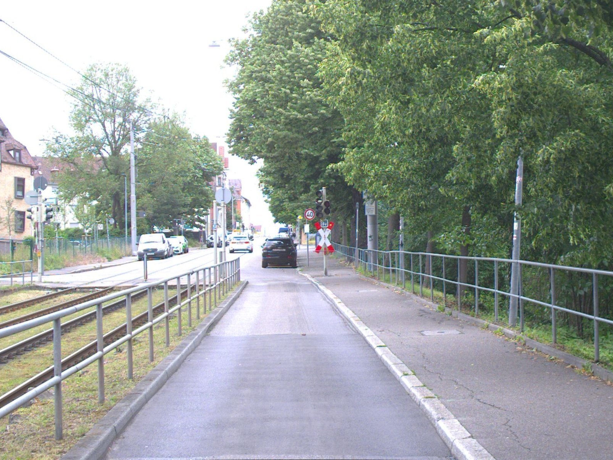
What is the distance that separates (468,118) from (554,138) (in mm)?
1370

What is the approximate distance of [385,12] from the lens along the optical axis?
46.8ft

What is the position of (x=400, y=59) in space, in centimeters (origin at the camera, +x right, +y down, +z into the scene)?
(111, -199, 1545)

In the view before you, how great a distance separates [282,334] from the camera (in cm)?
2044

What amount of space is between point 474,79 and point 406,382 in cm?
353

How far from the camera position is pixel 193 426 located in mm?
10230

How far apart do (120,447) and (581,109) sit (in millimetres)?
5413

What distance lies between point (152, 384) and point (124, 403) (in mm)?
1610

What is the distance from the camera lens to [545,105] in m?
11.9

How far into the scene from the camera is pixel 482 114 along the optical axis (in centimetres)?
1398

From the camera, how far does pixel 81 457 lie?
27.6 feet

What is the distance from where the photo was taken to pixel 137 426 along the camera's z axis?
10141 mm

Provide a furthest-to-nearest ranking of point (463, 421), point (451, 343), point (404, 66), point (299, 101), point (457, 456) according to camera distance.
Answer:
point (299, 101)
point (451, 343)
point (404, 66)
point (463, 421)
point (457, 456)

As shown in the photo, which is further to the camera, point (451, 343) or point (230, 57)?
point (230, 57)

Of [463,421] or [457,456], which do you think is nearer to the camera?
[457,456]

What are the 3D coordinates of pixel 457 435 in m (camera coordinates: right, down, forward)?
(1.07, 1.45, 9.34)

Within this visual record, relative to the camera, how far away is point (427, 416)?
10830mm

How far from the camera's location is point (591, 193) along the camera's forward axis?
40.4ft

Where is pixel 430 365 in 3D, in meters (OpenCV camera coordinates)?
(1.35, 1.46, 14.24)

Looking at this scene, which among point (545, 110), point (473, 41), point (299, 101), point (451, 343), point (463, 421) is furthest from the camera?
point (299, 101)

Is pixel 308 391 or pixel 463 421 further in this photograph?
pixel 308 391

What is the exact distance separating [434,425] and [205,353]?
7.13 m

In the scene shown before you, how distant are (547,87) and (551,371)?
303 cm
